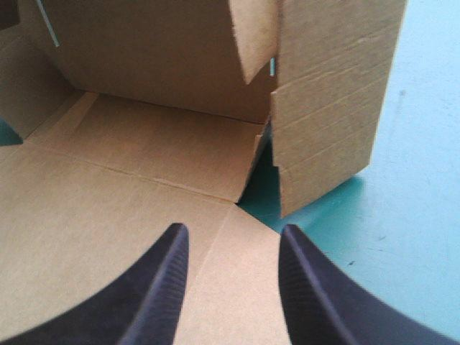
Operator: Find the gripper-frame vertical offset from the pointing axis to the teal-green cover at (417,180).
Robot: down 5.7 centimetres
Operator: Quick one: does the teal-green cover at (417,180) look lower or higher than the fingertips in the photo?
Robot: higher
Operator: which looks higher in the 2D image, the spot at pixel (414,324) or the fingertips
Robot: the fingertips
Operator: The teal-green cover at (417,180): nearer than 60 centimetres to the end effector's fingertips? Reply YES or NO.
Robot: YES
